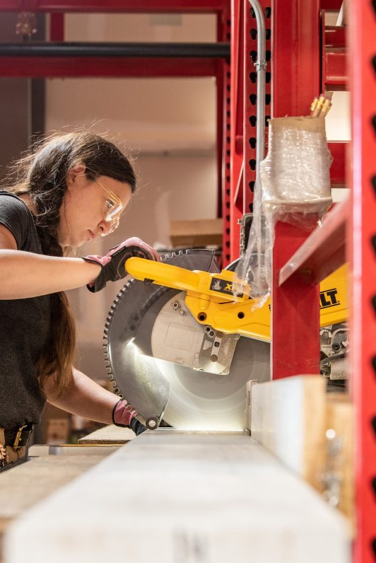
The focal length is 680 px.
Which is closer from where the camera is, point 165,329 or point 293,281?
point 293,281

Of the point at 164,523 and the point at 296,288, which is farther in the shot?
the point at 296,288

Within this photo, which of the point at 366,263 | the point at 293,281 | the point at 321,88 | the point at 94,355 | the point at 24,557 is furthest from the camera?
the point at 94,355

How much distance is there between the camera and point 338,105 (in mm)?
5722

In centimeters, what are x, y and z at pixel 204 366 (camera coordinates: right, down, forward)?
(5, 24, 191)

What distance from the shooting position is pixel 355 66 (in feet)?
2.54

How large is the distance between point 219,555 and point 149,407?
1408 mm

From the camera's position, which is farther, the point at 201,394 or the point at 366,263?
the point at 201,394

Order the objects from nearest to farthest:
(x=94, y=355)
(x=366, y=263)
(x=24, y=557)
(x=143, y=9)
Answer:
(x=24, y=557)
(x=366, y=263)
(x=143, y=9)
(x=94, y=355)

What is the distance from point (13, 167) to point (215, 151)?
3.53m

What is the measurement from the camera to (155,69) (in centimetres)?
420

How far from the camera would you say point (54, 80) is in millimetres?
6009

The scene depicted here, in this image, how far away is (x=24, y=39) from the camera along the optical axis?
413 cm

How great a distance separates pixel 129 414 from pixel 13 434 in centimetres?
49

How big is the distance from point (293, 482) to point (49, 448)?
1247 millimetres

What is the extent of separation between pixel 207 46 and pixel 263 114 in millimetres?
2425

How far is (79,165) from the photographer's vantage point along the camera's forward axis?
218cm

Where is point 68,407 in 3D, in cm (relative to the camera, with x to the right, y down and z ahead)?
(-44, 47, 250)

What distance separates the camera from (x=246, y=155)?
2189 mm

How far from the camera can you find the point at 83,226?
7.34ft

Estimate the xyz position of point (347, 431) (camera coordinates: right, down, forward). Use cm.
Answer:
(18, 17, 77)

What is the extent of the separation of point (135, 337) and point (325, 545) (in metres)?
1.43

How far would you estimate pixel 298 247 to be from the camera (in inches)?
55.7
